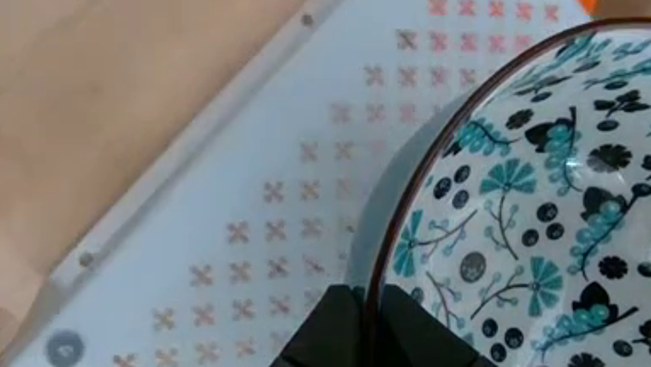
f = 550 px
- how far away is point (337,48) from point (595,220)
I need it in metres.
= 0.089
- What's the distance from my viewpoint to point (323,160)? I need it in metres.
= 0.167
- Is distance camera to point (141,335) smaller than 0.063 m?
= no
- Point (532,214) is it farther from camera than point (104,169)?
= no
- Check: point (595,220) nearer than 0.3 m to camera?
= yes
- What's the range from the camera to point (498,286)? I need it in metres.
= 0.153
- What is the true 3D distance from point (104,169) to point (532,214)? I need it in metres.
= 0.204
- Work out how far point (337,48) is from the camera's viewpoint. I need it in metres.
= 0.169
